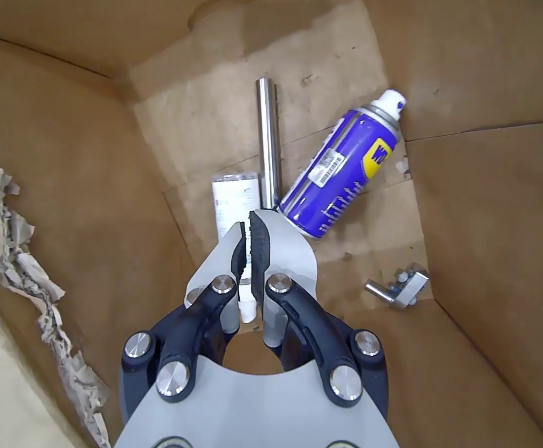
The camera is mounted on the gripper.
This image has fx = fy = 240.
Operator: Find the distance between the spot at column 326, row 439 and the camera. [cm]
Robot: The spot at column 326, row 439 sits about 7.0 centimeters away.
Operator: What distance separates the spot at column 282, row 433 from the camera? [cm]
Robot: Approximately 7.1 centimeters.
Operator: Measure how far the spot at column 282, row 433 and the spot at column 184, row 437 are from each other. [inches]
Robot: It comes to 1.1 inches.
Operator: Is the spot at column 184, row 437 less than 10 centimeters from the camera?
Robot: yep
